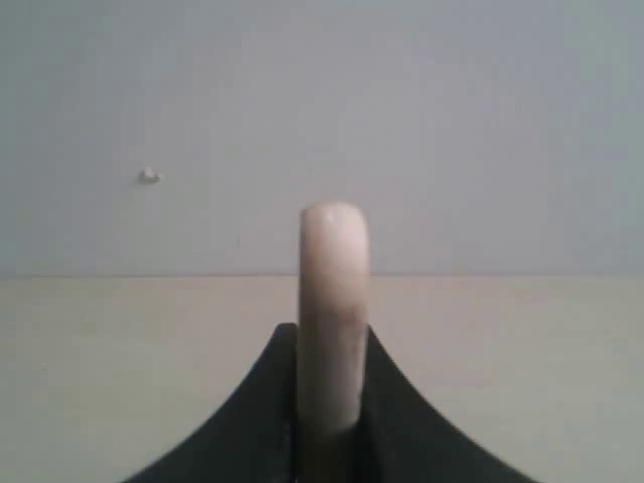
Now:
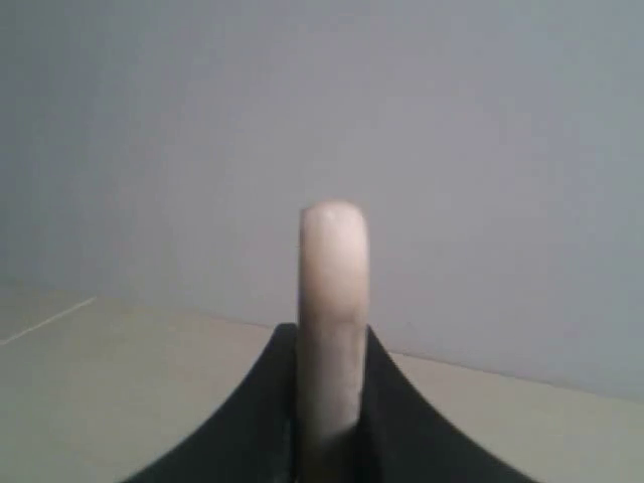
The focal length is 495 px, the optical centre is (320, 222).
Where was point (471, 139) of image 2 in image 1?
[276, 24]
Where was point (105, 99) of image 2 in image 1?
out of view
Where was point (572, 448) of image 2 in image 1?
[398, 327]
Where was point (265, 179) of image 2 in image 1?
[27, 89]
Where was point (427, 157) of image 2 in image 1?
[230, 48]
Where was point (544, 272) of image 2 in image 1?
[360, 165]
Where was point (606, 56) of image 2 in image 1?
out of view
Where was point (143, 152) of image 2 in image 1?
out of view
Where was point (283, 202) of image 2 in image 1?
[58, 118]
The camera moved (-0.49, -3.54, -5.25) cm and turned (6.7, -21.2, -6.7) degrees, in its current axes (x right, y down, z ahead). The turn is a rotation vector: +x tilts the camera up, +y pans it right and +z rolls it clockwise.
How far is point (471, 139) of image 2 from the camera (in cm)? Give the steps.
Same point in image 1: (276, 24)
Lens distortion: small
Without the rotation = (276, 24) rotated by (-6.7, 21.2, 6.7) degrees = (482, 89)
Shift in y = 89 - 139 = -50 px
Pixels from centre = 89 - 222 = -133 px
Depth = (focal length × move down - pixels from centre × move ahead) / shift = (495 × (-3.54) - (-133) × (-5.25)) / (-50) = (-1752.3 - 698.25) / (-50) = -2450.55 / (-50) = 49.0 cm
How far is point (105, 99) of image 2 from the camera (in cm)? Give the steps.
Same point in image 1: out of view, so can't triangulate
Depth by eye ≈ 73.9 cm
